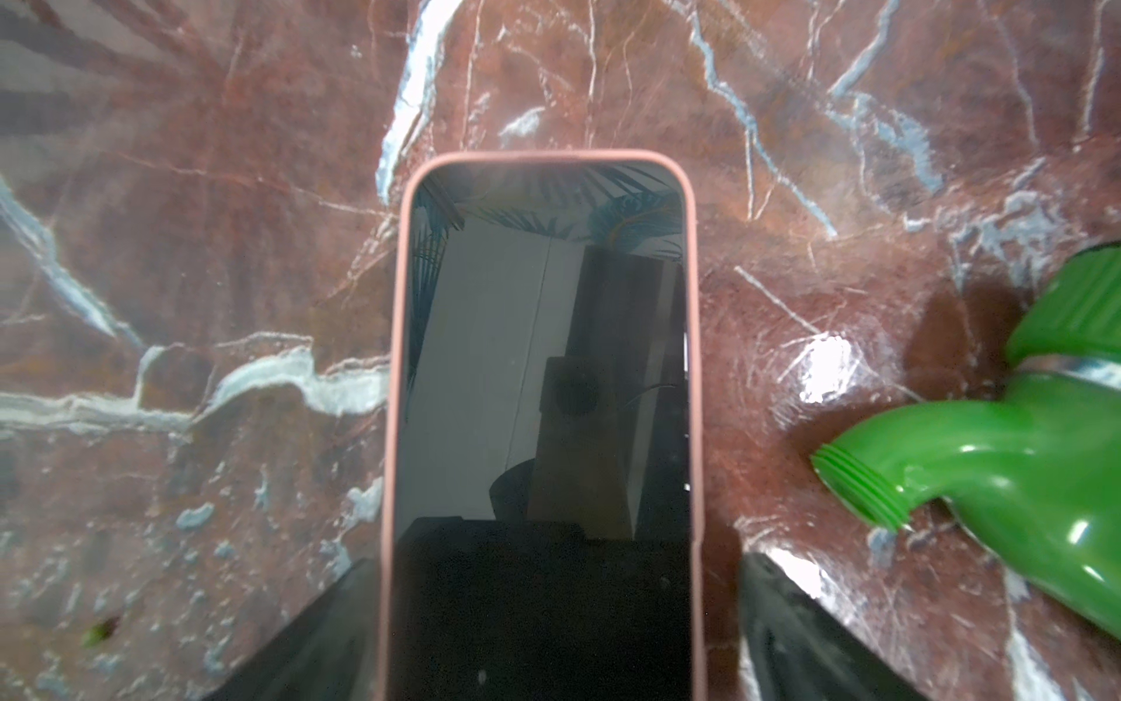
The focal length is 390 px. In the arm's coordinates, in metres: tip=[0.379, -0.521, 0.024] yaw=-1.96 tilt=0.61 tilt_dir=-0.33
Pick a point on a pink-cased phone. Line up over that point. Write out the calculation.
Pink-cased phone: pixel (511, 159)
Going straight down, the gripper lands at: (560, 570)
Error right in the picture ≈ -0.011 m
Error up in the picture ≈ 0.096 m
Picture right, in the arm's axes = (cos(yaw), sin(yaw)) = (cos(-1.96), sin(-1.96)) = (-0.379, -0.925)
Picture up, in the arm's axes = (-sin(yaw), cos(yaw)) = (0.925, -0.379)
Move = error right · picture right + error up · picture up = -0.011 · (-0.379, -0.925) + 0.096 · (0.925, -0.379) = (0.093, -0.026) m
Goal = tip + move = (0.379, -0.521) + (0.093, -0.026) = (0.472, -0.547) m
Distance to move = √(0.093² + (-0.026)²) = 0.097 m
Lined up before the move (within 0.02 m)? 0.097 ≥ 0.02, so no
